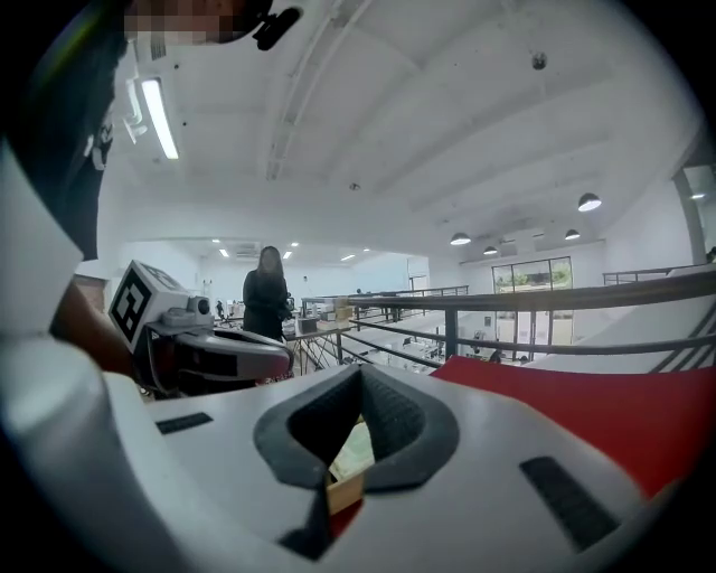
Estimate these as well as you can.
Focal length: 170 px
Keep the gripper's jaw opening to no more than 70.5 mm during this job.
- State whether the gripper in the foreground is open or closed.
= The gripper is mostly closed, with a narrow gap between its jaws.
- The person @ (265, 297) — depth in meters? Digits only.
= 1.43
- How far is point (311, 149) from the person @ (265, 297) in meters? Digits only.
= 2.78
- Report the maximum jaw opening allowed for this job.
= 70.5 mm
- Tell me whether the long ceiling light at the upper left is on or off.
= It is on.
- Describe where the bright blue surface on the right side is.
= That surface is red, not blue.
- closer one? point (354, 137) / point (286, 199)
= point (354, 137)
